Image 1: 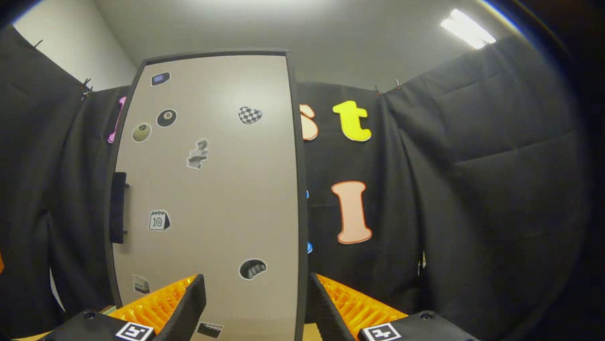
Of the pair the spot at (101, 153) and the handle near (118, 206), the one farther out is the spot at (101, 153).
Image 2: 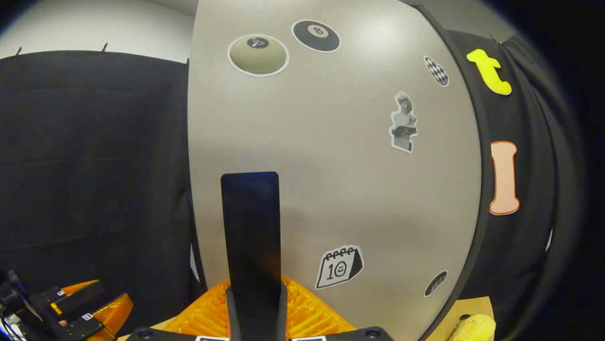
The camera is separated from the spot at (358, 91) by 18cm.
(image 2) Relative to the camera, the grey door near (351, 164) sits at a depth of 17cm.
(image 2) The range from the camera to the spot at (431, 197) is 19cm.
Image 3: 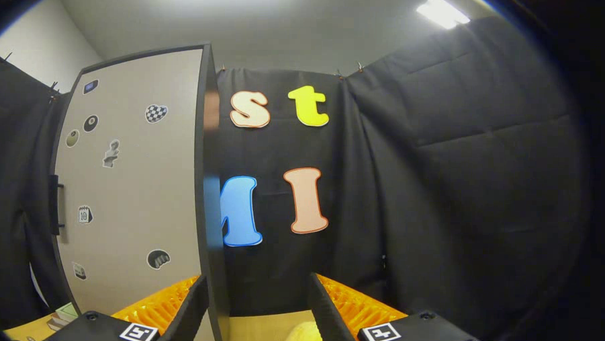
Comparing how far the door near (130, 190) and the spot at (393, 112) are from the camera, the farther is the spot at (393, 112).
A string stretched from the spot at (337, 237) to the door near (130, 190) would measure 76cm.
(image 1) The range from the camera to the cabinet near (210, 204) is 33cm.
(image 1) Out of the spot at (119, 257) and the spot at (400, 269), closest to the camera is the spot at (119, 257).
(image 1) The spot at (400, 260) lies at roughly 80cm from the camera.
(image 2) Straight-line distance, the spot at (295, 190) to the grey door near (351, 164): 5cm.
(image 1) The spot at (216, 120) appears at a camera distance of 37cm.
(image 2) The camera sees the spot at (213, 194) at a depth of 13cm.
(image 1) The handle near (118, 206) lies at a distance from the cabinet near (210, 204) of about 17cm.
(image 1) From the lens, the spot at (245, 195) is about 35cm away.
